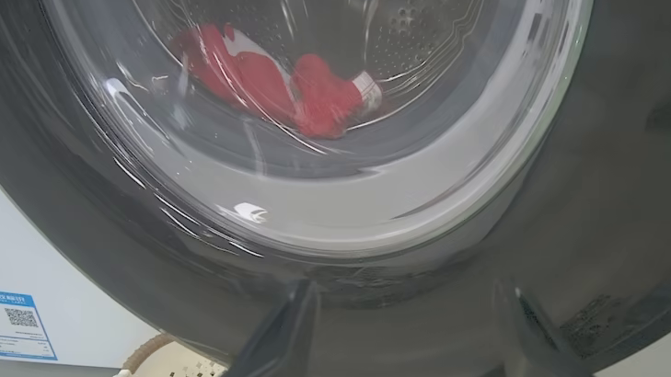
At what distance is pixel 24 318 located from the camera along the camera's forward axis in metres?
0.496

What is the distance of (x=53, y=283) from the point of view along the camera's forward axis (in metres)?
0.464

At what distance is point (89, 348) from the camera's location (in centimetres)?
52.4

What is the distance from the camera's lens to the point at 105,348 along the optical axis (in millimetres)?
524
